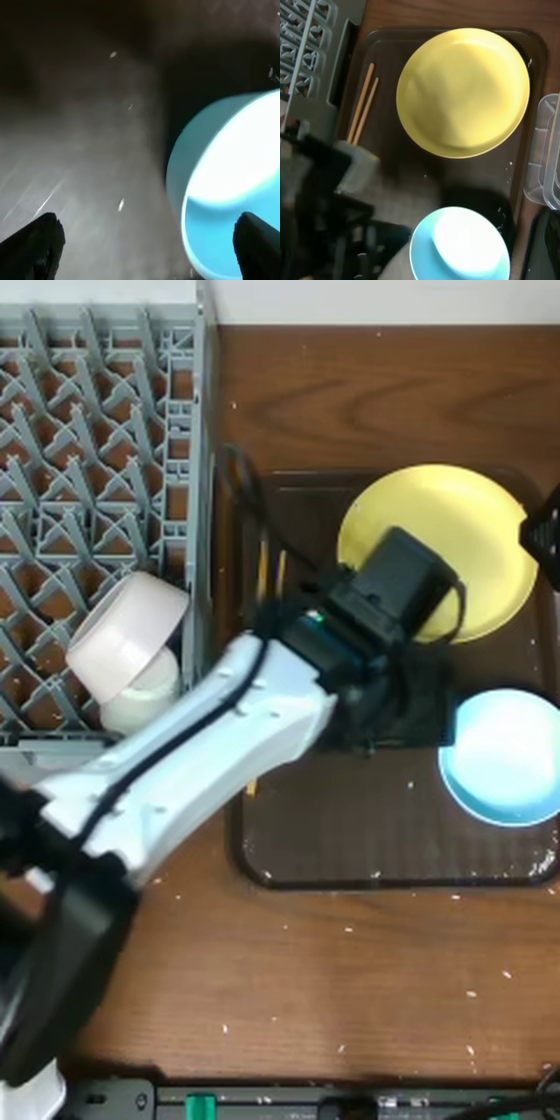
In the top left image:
The light blue bowl at column 265, row 174 appears at a camera distance of 20cm.
With respect to the gripper tips, the lateral displacement of the light blue bowl at column 265, row 174 is 9cm to the right.
